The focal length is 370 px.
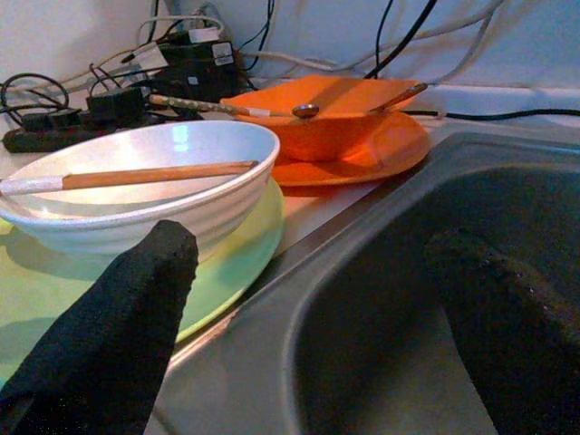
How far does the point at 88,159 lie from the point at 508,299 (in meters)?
0.268

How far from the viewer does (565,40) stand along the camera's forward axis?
13.99 inches

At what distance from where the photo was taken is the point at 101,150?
0.262m

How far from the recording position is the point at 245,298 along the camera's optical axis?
0.207 metres

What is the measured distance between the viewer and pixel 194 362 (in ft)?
0.571

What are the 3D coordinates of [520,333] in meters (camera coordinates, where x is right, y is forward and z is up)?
(0.044, 0.067, -0.023)

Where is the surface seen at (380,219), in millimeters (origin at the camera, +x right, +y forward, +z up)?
(69, 272, -5)

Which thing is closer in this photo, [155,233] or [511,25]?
[155,233]

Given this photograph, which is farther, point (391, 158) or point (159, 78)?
point (159, 78)

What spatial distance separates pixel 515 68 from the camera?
0.395m

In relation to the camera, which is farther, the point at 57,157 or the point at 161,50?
the point at 161,50

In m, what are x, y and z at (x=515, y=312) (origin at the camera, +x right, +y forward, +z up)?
(0.044, 0.069, -0.019)

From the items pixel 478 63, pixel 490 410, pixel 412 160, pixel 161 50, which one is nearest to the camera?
pixel 490 410

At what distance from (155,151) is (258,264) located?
0.127 meters

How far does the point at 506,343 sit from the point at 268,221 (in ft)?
0.640

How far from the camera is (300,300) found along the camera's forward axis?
20.5cm

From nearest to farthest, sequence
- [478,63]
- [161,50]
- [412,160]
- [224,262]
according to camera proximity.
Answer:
1. [224,262]
2. [412,160]
3. [478,63]
4. [161,50]

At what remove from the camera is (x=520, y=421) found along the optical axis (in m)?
0.068

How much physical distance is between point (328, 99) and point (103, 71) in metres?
0.496

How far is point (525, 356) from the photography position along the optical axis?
66 mm

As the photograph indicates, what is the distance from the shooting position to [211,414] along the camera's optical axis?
151 millimetres

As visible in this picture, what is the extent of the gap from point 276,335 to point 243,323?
21mm

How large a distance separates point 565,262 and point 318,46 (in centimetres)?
42.4
